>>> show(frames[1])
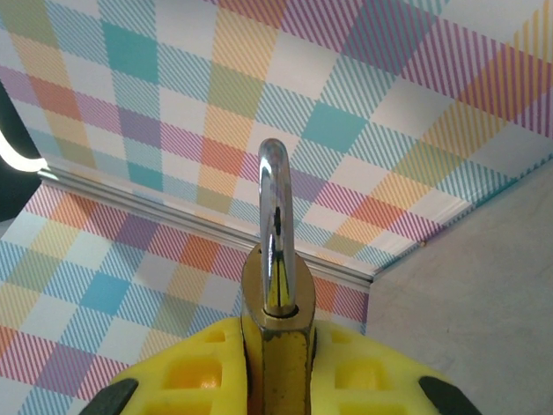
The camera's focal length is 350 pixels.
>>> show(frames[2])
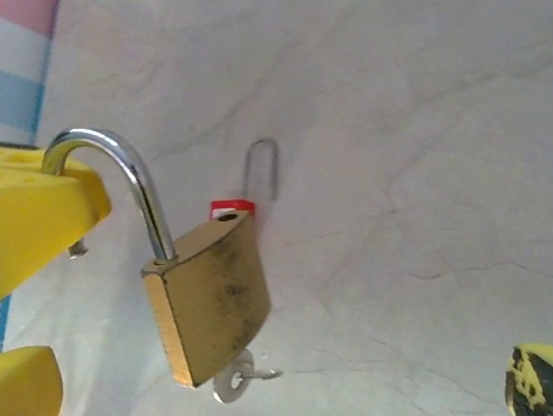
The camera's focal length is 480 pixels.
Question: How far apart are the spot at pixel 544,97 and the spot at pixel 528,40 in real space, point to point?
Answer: ~41 millimetres

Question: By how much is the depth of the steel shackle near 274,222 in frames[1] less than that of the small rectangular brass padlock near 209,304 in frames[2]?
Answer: 80 millimetres

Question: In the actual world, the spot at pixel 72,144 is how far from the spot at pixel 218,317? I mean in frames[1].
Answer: ~544 millimetres

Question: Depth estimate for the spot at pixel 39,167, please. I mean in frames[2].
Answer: ~148 millimetres

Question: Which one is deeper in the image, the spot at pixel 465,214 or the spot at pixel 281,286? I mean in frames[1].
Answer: the spot at pixel 465,214

